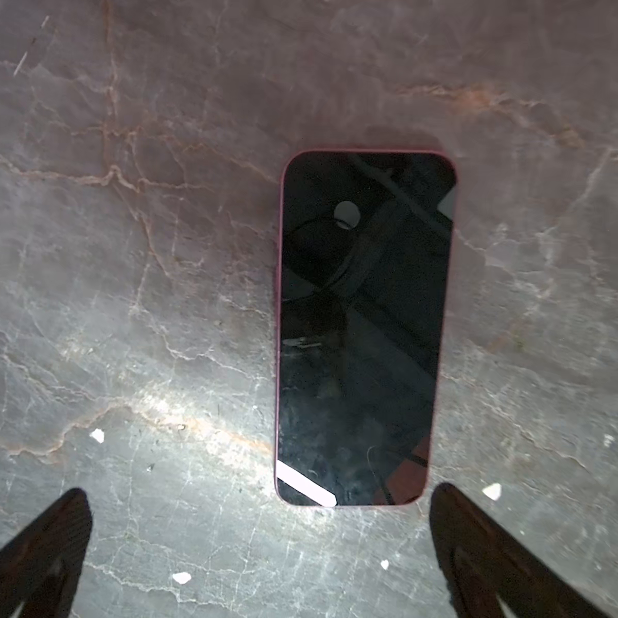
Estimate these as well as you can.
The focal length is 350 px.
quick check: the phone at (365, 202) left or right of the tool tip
right
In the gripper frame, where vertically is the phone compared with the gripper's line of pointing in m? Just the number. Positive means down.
-0.060
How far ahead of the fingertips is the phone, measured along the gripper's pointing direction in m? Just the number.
0.078
